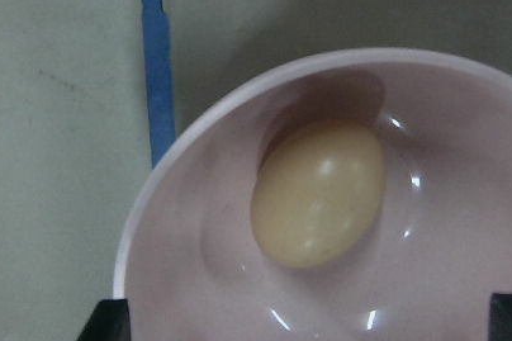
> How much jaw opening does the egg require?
44 millimetres
